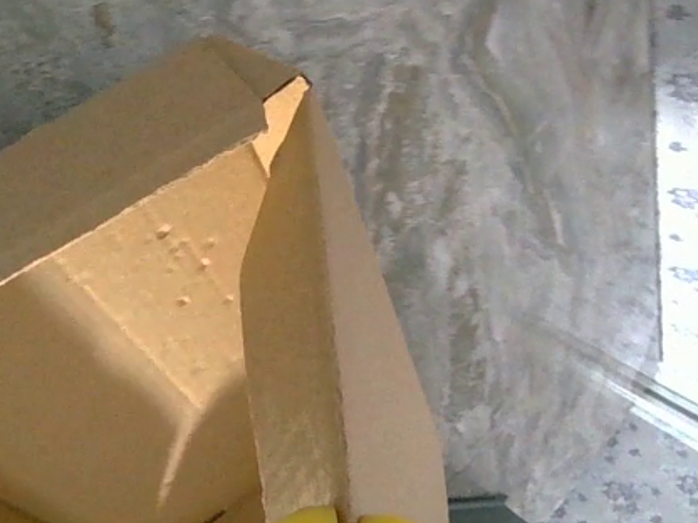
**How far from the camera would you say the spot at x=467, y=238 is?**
0.364 m.

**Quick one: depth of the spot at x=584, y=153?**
0.416 m.

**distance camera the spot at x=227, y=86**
0.147 m.

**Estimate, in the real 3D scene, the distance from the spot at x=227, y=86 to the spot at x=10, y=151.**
0.055 m.

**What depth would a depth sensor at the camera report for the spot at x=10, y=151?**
0.155 m.

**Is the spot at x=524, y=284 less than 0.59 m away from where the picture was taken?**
Yep.

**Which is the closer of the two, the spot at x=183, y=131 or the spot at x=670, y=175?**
The spot at x=183, y=131.

